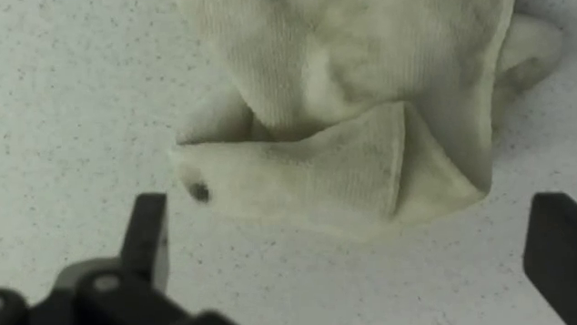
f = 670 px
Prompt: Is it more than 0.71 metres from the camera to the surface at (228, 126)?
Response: No.

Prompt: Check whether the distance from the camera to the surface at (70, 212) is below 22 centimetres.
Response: No.

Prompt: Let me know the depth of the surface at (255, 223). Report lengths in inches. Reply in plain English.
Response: The z-distance from the camera to the surface at (255, 223) is 14.8 inches.

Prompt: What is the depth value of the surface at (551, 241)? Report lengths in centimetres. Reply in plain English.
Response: The surface at (551, 241) appears at a camera distance of 15.6 centimetres.

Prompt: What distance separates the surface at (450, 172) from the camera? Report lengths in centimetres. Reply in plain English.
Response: The estimated depth of the surface at (450, 172) from the camera is 28.7 centimetres.

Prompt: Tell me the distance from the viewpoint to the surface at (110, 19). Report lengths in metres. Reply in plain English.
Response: The depth of the surface at (110, 19) is 0.295 metres.

